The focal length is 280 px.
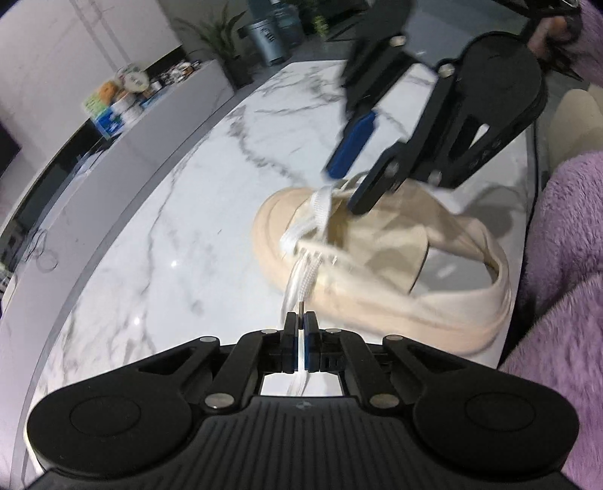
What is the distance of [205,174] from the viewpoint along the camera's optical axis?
452 mm

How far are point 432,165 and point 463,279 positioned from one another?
157 millimetres

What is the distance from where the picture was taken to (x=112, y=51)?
1037mm

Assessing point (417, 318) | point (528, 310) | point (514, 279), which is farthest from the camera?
point (514, 279)

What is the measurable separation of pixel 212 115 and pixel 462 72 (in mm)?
1792

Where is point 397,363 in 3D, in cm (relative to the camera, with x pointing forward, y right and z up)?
(8.5, 3.2, -3.7)

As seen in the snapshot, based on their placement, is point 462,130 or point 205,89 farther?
point 205,89

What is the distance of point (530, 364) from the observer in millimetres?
114

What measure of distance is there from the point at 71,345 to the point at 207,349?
0.466 meters

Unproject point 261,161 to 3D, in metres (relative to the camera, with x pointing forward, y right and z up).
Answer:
(0.420, -0.064, 0.140)

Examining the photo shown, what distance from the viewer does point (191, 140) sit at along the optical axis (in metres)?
1.470

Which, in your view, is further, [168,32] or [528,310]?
[168,32]

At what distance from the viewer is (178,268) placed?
13.82 inches

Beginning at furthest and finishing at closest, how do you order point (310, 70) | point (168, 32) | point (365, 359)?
point (168, 32) → point (310, 70) → point (365, 359)

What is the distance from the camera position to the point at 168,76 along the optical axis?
4.514ft

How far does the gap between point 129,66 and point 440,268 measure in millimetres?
1858

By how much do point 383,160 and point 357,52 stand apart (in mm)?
75

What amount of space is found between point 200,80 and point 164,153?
0.513 meters

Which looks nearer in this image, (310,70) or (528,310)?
(528,310)

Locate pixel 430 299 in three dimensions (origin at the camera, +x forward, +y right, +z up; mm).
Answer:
(160, 79, -30)

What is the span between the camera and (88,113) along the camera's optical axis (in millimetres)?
1099

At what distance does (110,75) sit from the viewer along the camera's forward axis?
1114 millimetres

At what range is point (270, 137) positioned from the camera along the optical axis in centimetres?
45.2
